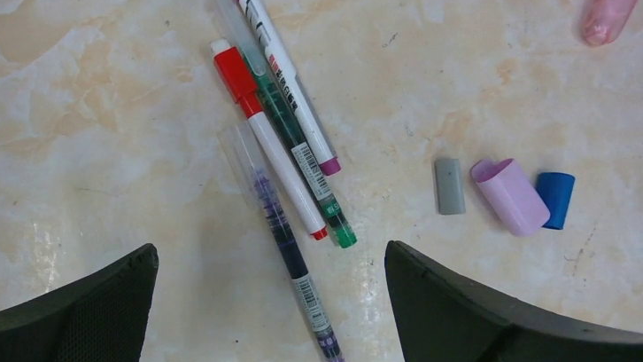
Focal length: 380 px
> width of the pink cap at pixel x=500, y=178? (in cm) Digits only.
2.3
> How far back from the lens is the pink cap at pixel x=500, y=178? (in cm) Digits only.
20.2
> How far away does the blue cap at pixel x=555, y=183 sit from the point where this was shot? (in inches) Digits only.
8.4
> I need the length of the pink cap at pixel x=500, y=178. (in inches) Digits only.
1.8
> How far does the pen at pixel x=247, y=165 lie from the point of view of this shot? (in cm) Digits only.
19.8
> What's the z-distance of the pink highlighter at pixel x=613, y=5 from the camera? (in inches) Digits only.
8.7
